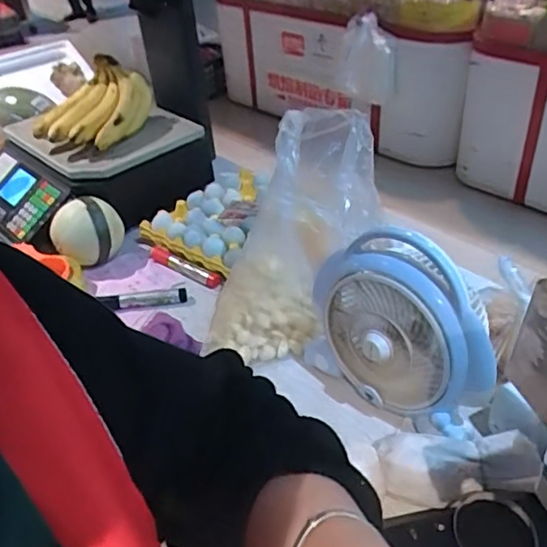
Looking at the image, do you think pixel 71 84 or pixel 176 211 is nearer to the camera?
pixel 176 211

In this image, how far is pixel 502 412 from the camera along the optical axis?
701 millimetres

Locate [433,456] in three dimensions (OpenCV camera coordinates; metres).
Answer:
(0.179, 0.205, 0.644)

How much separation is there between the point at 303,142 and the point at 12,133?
2.317 ft

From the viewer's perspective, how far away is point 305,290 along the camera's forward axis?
96.1 centimetres

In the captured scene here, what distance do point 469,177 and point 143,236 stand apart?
181.1 centimetres

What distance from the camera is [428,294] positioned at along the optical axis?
666mm

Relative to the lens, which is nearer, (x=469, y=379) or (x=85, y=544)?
(x=85, y=544)

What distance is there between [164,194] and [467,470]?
78.6 centimetres

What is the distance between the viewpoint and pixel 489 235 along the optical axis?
102.32 inches

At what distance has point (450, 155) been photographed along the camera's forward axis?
260.1 cm

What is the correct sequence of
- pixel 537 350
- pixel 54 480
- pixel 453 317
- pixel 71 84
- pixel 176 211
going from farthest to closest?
pixel 71 84 > pixel 176 211 > pixel 453 317 > pixel 537 350 > pixel 54 480

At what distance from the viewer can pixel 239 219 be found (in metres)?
1.077

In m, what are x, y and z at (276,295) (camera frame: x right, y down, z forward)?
(0.005, 0.037, 0.949)

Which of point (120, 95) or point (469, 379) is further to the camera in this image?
point (120, 95)

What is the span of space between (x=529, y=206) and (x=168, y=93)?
1.599 metres

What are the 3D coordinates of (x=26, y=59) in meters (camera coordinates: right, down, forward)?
(-0.667, -0.577, 1.553)

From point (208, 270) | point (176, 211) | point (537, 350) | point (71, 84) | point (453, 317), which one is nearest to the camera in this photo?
point (537, 350)

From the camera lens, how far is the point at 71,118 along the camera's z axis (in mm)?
1151

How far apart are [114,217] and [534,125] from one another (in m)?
1.570

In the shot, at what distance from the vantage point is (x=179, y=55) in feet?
4.299

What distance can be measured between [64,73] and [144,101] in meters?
0.459

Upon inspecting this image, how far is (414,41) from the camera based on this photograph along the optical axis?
2.454 m
